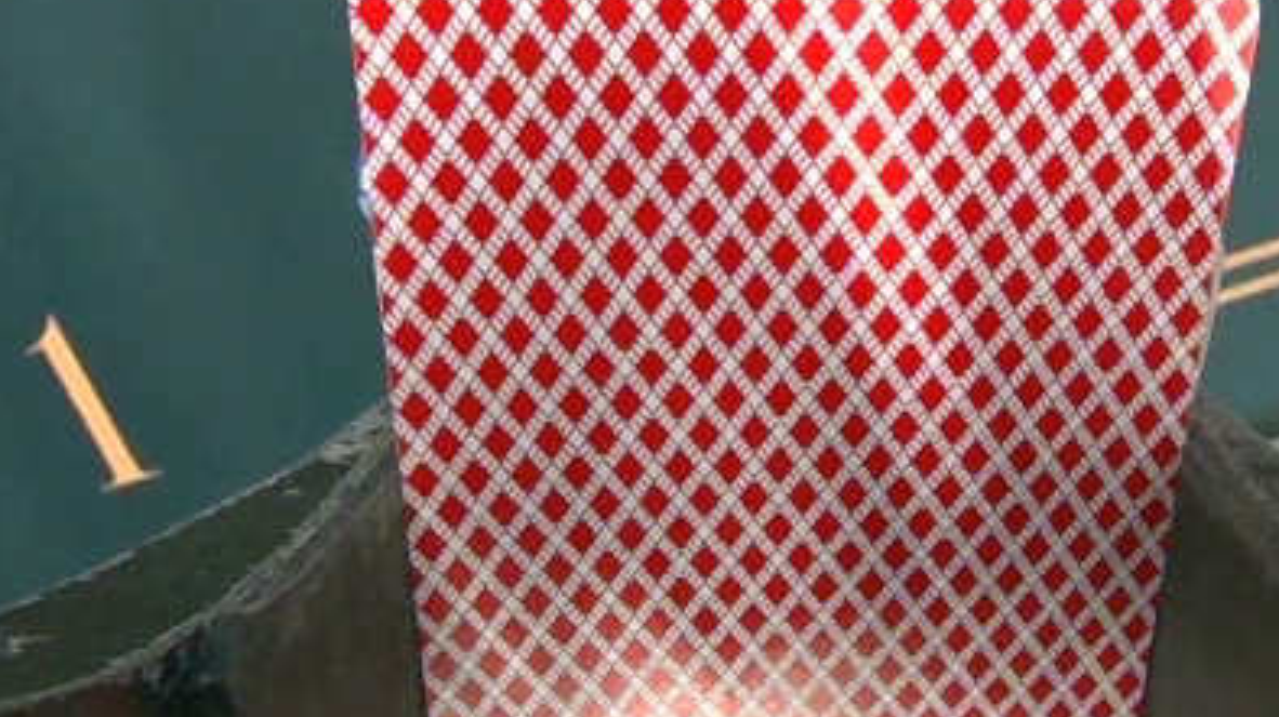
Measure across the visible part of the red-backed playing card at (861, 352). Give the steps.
True span ≈ 6.2 cm
Edge pixels: (388, 379), (1208, 333)
Span in pixels = √((1208 - 388)² + (379 - 333)²) = 821 px
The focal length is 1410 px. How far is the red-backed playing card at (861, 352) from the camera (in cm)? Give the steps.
Distance from the camera = focal length · true span / span in pixels = 1410 · 6.2 / 821 = 10.6 cm
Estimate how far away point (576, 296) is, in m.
0.10
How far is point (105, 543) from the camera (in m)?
0.33
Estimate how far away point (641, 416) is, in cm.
10.7
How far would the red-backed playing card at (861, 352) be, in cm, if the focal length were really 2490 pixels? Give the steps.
Distance from the camera = focal length · true span / span in pixels = 2490 · 6.2 / 821 = 18.8 cm
